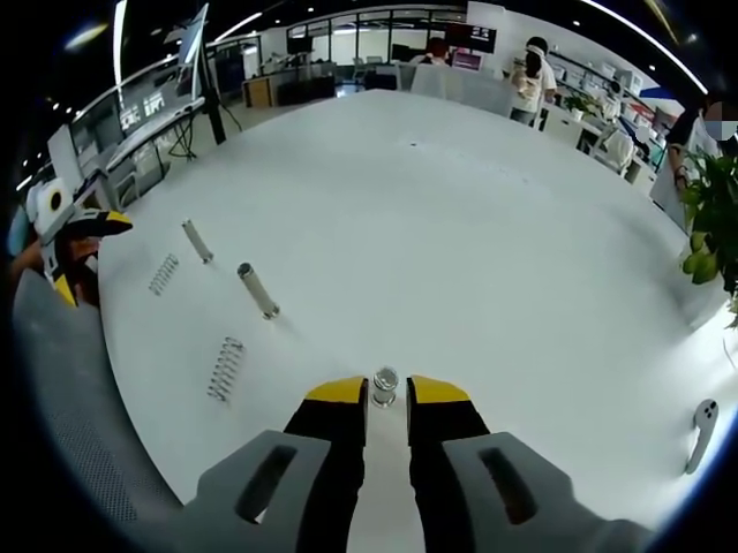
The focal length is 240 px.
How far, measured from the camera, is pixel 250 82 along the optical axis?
3.522 m

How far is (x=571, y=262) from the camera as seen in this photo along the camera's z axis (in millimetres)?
240

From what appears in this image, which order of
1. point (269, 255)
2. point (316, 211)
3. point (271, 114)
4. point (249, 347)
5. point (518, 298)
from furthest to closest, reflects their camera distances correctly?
1. point (271, 114)
2. point (316, 211)
3. point (269, 255)
4. point (518, 298)
5. point (249, 347)

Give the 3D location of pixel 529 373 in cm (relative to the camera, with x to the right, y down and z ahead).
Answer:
(12.2, 8.2, 15.9)

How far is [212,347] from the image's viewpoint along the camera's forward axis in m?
0.169

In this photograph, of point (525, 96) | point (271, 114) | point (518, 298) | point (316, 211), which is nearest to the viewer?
point (518, 298)

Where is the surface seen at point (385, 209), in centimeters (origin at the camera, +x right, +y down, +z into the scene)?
(0.8, -7.7, 28.5)

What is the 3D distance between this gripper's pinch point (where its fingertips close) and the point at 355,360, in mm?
50

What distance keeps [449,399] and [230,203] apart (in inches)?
14.31

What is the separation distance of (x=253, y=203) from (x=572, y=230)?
46.8 cm

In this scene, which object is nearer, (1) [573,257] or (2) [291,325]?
(2) [291,325]

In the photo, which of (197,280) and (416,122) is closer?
(197,280)

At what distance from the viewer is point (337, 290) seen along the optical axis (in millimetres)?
209

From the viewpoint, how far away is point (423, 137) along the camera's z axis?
0.458m

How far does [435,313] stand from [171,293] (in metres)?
0.280

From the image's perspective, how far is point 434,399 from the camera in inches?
3.32

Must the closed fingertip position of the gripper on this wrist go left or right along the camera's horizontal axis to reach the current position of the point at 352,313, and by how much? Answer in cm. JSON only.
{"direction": "left", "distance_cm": 2.6}

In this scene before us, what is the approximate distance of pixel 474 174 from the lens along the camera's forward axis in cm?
35.8

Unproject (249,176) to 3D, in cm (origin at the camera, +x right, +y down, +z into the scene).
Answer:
(-21.9, -16.4, 35.1)

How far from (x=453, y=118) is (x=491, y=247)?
57.1cm

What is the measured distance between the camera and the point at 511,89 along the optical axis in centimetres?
66.5

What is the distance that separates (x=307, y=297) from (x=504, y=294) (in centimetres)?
18.0

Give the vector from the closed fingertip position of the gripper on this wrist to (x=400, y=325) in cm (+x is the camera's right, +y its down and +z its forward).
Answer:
(1.3, -2.1, 6.4)

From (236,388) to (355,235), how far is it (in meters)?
0.186

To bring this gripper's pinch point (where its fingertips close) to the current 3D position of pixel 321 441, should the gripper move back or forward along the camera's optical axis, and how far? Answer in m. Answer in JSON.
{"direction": "back", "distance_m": 0.070}

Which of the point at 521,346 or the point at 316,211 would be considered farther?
the point at 316,211

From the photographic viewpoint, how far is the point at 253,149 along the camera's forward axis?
0.438m
